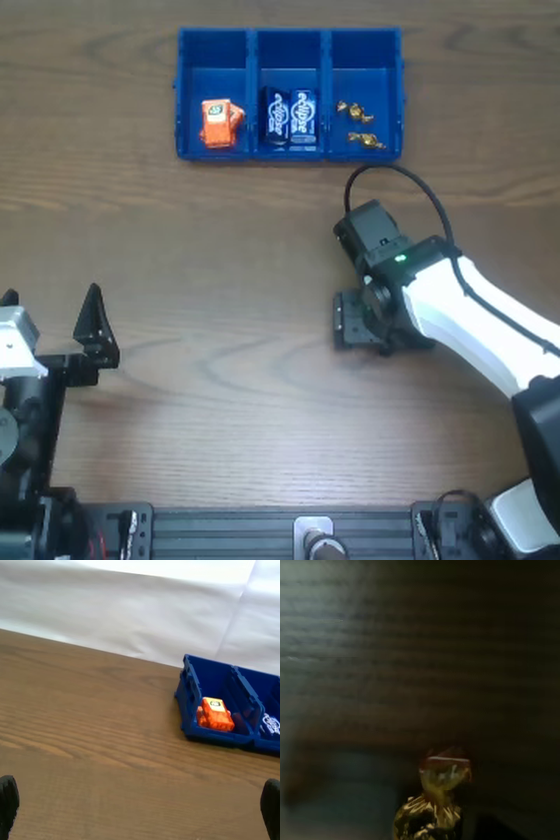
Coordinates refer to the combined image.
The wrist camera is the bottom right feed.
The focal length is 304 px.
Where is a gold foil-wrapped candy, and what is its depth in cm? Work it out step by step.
Position in the image: (432, 817)
Edge pixels: (395, 812), (462, 821)
Apparent size = √((462 - 395)² + (821 - 812)²) = 68 px
True size ≈ 2.1 cm
Distance = focal length × true size / apparent size = 304 × 2.1 / 68 = 9.4 cm
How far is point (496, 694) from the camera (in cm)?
8.5
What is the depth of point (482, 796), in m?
0.096
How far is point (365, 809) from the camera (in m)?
0.102
